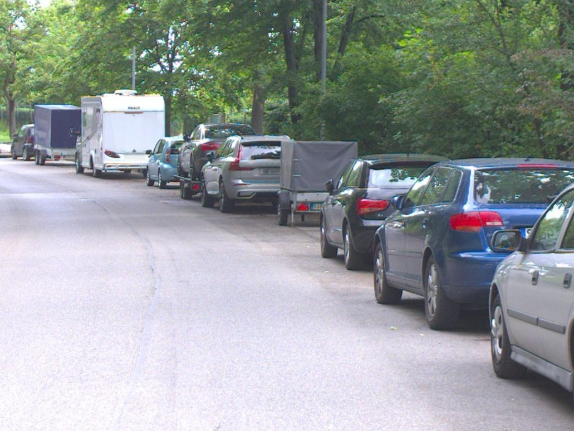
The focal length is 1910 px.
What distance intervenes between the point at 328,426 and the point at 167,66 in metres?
67.4

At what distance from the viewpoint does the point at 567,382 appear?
11.1 m

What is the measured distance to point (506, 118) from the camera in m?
27.6

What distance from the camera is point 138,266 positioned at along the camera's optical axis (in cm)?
2410

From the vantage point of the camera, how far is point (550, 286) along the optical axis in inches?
449

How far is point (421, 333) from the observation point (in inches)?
629

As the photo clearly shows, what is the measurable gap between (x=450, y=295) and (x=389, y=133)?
24.6m

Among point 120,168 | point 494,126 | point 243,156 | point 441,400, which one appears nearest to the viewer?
point 441,400

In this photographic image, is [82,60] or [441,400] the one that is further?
[82,60]

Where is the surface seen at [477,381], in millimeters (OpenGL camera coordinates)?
(1283, -1106, -12912)

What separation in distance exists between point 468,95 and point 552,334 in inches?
782

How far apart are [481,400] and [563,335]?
1165 millimetres

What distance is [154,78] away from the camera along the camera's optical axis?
75362 mm

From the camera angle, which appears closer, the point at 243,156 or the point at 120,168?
the point at 243,156

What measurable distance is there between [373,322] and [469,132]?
14549 mm

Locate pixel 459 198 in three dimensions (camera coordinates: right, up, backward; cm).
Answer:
(143, 14, -1580)

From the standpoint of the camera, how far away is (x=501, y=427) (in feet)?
35.4

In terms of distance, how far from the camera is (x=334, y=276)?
2266cm

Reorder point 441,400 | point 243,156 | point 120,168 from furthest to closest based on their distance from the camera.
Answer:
point 120,168, point 243,156, point 441,400

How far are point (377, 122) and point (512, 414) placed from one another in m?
29.3

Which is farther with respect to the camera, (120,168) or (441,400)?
(120,168)

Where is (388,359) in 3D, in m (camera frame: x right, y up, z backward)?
(0.75, -1.05, -14.07)

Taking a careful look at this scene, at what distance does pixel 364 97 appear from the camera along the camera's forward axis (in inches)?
1598
